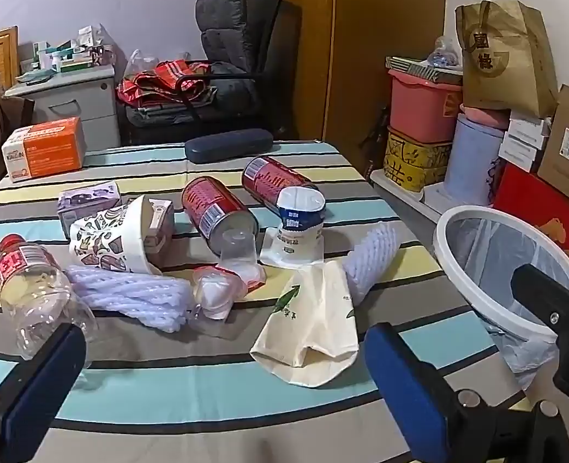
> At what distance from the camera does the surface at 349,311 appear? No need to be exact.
21 cm
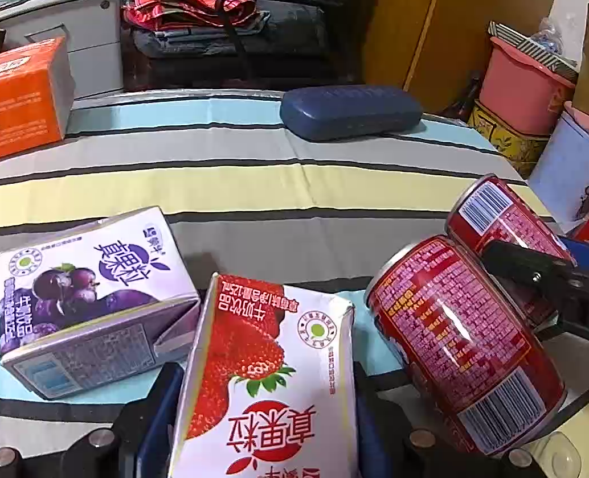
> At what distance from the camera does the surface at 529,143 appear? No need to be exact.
77 cm
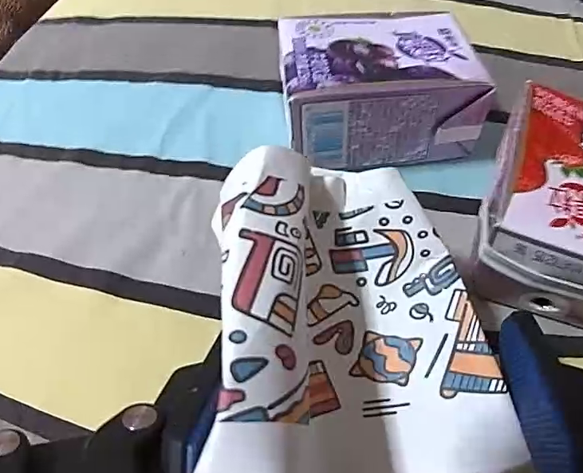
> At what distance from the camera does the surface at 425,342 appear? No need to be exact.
10 cm
